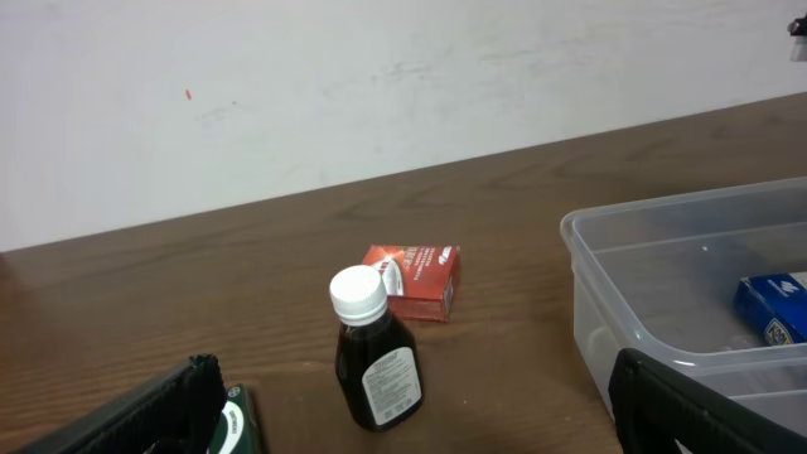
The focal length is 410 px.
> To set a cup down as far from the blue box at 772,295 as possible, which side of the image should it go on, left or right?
left
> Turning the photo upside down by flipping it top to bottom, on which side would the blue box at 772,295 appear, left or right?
right
